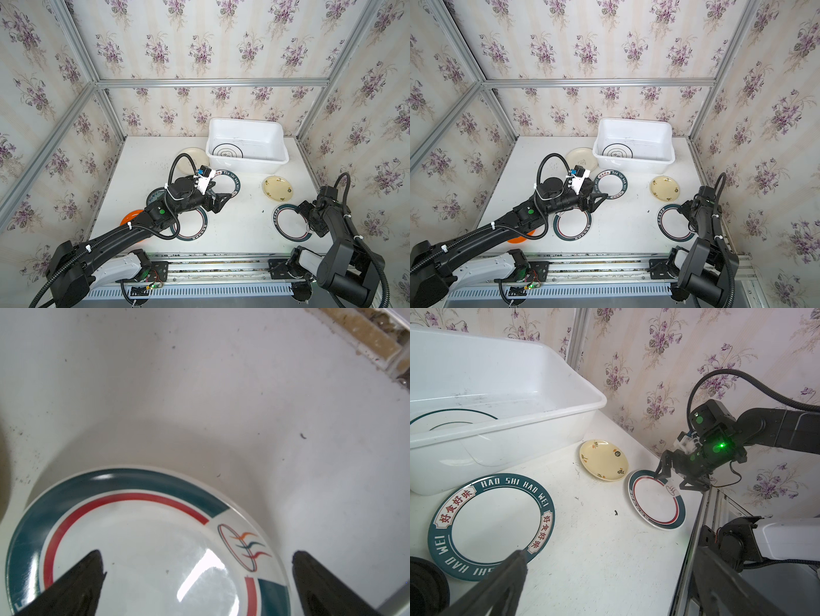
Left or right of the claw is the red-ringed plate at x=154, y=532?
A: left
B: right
A
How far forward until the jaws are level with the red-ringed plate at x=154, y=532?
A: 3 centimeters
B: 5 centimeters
A
